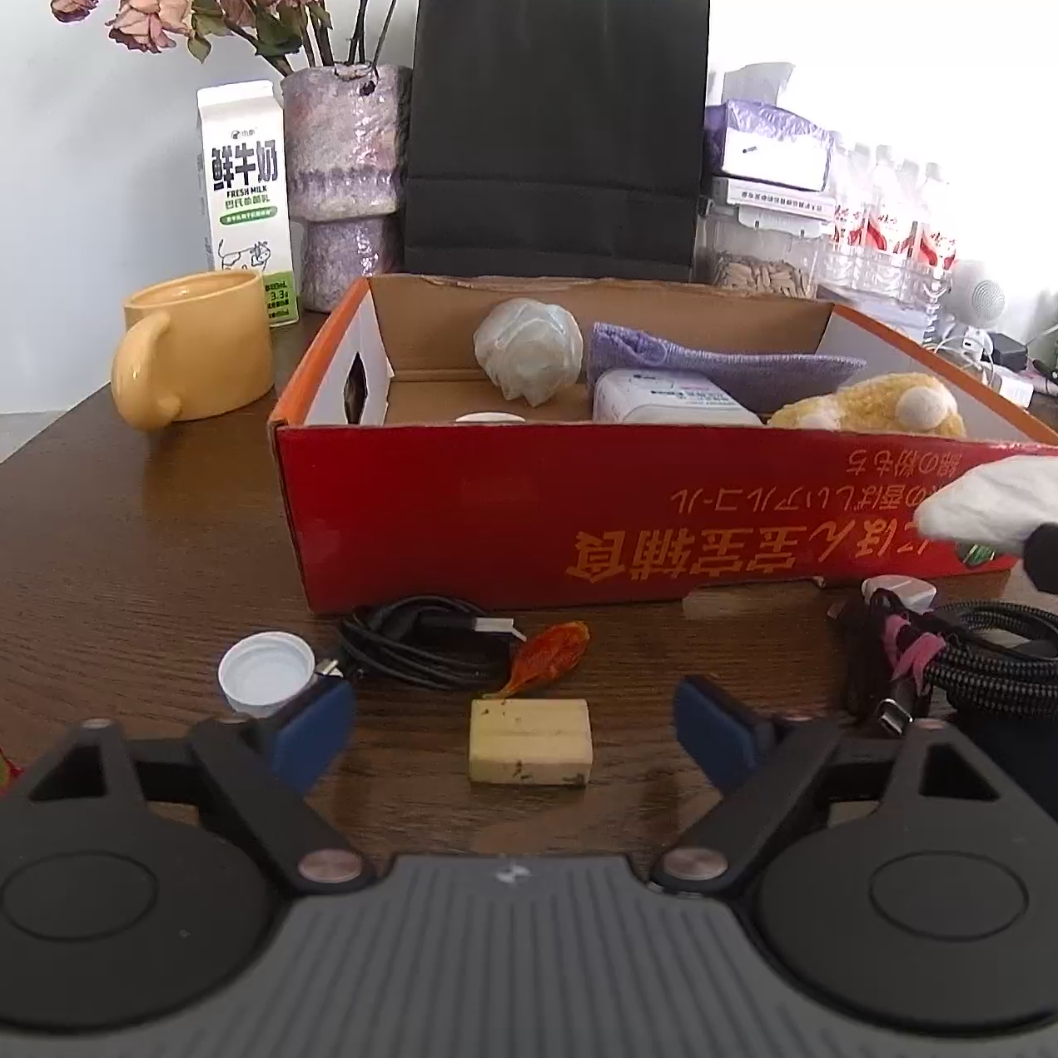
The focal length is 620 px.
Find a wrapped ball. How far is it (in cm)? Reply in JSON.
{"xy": [529, 350], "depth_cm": 32.6}
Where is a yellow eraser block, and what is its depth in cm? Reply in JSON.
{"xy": [529, 729], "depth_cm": 15.3}
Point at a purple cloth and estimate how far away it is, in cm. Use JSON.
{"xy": [718, 366], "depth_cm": 28.3}
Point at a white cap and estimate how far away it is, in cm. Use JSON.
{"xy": [265, 671], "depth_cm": 16.8}
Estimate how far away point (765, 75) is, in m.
0.40
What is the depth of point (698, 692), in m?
0.13
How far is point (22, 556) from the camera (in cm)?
22.1
